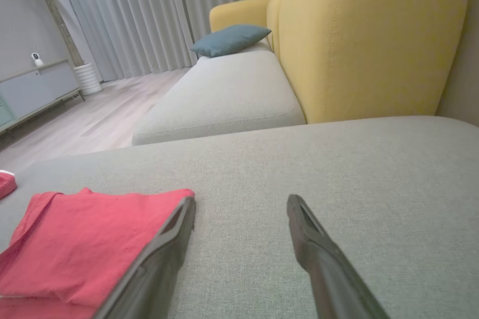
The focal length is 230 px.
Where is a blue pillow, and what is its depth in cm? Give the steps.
Position in the image: (226, 42)
Opposite edges: (196, 53), (263, 27)
Apparent size = √((263 − 196)² + (53 − 27)²) = 72 px
Actual size ≈ 51.3 cm
Distance = focal length × actual size ÷ apparent size = 230 × 51.3 ÷ 72 = 163.9 cm
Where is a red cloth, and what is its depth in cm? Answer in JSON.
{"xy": [84, 232], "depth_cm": 25.4}
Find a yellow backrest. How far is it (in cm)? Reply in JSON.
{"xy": [365, 52], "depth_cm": 48.7}
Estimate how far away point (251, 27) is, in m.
1.65
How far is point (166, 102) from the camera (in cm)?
84.3
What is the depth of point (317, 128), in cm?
46.0
